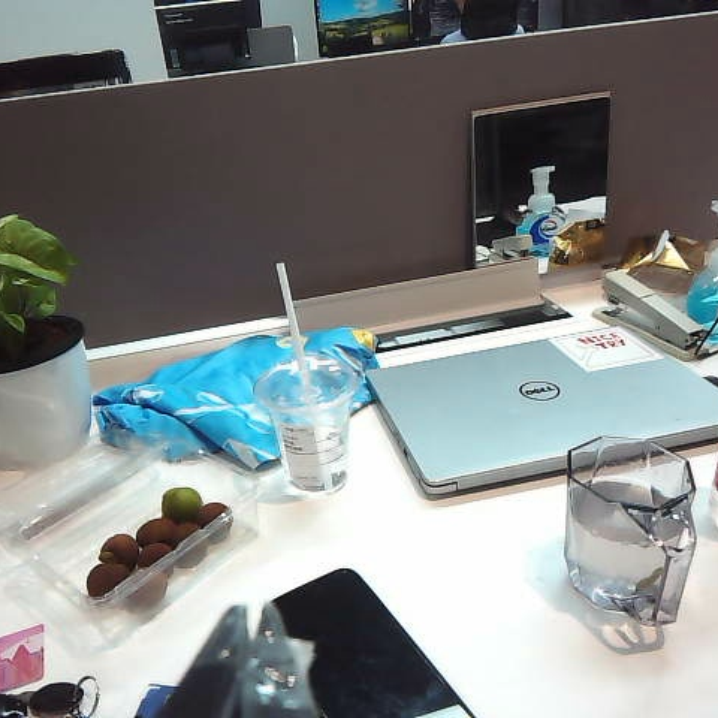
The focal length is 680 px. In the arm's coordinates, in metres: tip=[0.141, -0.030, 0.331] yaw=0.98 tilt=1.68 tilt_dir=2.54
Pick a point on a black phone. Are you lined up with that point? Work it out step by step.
Black phone: pixel (370, 669)
Going straight down, the gripper lands: below the image
Offset right in the image: about 0.006 m
Offset up in the image: about 0.263 m
Image right, in the arm's axes = (cos(yaw), sin(yaw)) = (cos(0.98), sin(0.98)) = (0.557, 0.830)
Image up, in the arm's axes = (-sin(yaw), cos(yaw)) = (-0.830, 0.557)
Move = offset right * image right + offset up * image up = 0.006 * (0.557, 0.830) + 0.263 * (-0.830, 0.557) = (-0.215, 0.151) m
New position = tip + move = (0.141, -0.030) + (-0.215, 0.151) = (-0.074, 0.121) m
Length of the move = sqrt((-0.215)^2 + 0.151^2) = 0.263 m
Lined up (within 0.02 m)? 0.263 >= 0.02, so no
